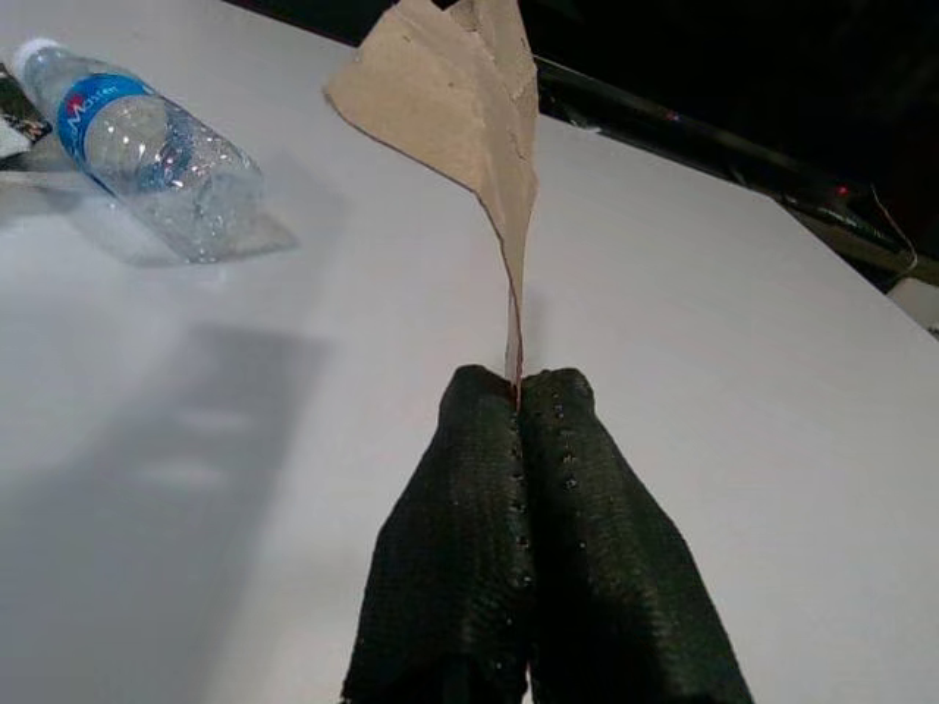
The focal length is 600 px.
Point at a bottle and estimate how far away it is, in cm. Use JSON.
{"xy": [141, 141], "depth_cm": 26.1}
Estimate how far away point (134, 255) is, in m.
0.253
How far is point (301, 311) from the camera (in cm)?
26.2
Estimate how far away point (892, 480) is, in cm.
32.3
